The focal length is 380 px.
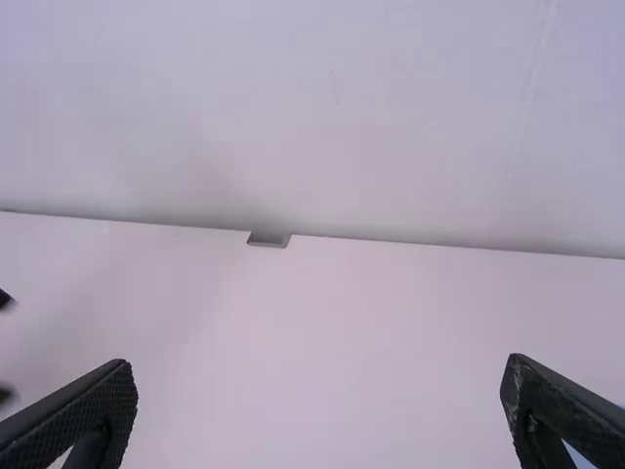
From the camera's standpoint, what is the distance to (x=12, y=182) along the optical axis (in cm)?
70.8

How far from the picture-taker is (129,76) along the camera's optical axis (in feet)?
1.652

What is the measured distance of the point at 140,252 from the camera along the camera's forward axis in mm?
597

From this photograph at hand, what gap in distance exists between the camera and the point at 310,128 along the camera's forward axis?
492mm

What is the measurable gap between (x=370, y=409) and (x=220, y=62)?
0.427 m

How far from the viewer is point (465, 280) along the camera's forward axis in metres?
0.482

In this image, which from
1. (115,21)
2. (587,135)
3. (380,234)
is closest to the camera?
(587,135)

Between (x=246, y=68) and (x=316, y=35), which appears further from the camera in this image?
(x=246, y=68)

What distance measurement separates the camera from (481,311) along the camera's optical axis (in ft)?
1.462

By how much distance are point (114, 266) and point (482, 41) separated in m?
0.564

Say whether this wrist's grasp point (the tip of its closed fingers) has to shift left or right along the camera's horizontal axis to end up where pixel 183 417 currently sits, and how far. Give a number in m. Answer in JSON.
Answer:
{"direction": "left", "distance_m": 0.135}

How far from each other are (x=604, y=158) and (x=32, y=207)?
3.064 ft

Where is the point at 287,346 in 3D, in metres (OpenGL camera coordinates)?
(-0.030, -0.123, -0.441)

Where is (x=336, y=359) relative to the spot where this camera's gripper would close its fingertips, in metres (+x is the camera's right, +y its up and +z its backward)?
(0.024, -0.097, -0.326)

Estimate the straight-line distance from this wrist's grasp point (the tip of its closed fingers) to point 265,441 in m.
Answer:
0.317

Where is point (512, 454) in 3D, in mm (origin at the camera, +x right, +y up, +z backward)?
(174, -189, -332)

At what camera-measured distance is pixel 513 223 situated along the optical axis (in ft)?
1.671

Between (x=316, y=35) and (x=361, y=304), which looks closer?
(x=316, y=35)

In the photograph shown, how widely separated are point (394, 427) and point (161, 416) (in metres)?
0.236

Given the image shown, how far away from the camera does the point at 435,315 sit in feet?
1.474

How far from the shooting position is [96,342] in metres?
0.475

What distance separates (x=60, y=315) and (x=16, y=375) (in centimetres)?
8.9

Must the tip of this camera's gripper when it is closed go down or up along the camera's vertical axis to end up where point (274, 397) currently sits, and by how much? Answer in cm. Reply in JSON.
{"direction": "down", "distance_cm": 12.9}

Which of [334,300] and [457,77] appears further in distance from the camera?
[334,300]

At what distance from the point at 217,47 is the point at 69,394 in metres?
0.460

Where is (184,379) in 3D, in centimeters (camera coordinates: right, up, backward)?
(-14.4, -15.6, -42.4)

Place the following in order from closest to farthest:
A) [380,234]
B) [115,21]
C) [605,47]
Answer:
[605,47] → [115,21] → [380,234]
